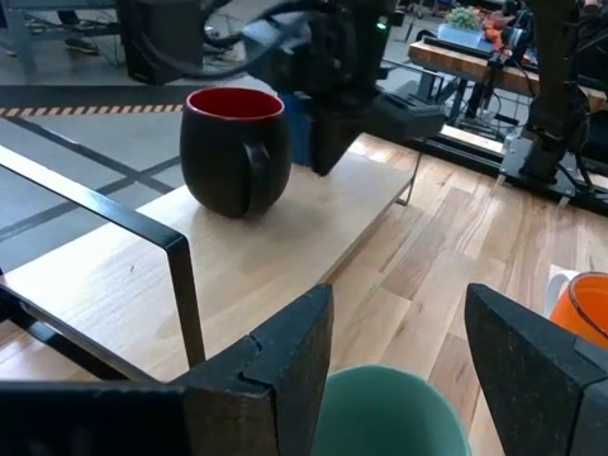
Operator: fingertips to the dark mug near (233, 134), forward component along the gripper's axis only?
(A) 128.2 cm (B) 44.0 cm (C) 25.8 cm (D) 75.1 cm
Robot: C
Operator: Relative to my gripper, is the orange mug near (606, 308) on the left or the right?
(A) right (B) left
Robot: A
Operator: what sideways move puts the gripper in line with the dark mug near (233, 134)?
(A) right: 12.5 cm (B) left: 12.5 cm
Robot: B
Operator: Along the gripper frame's vertical axis, how far is the teal green ceramic mug near (388, 417) from where the gripper points?
(A) up: 12.8 cm (B) down: 12.8 cm
Robot: B
Operator: Tell me whether the jaws would still fall short of the teal green ceramic mug near (388, 417) once pushed 20 cm along their axis.
(A) No (B) Yes
Robot: A
